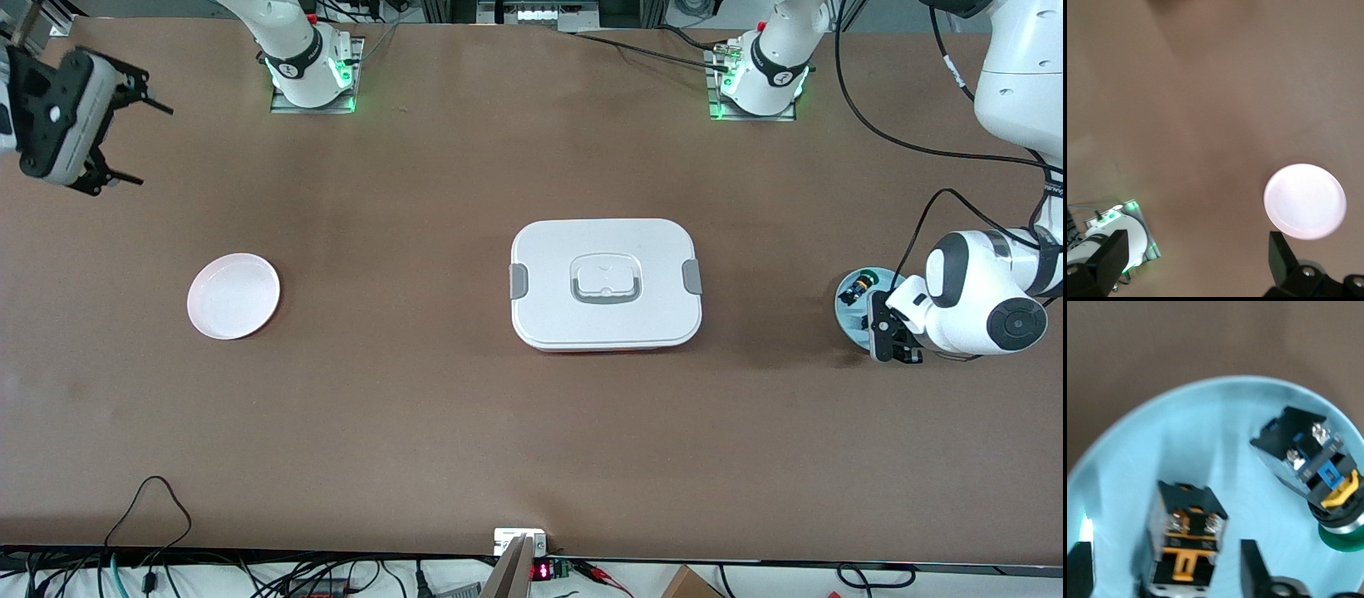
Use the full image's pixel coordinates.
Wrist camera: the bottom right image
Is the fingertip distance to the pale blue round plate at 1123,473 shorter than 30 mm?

No

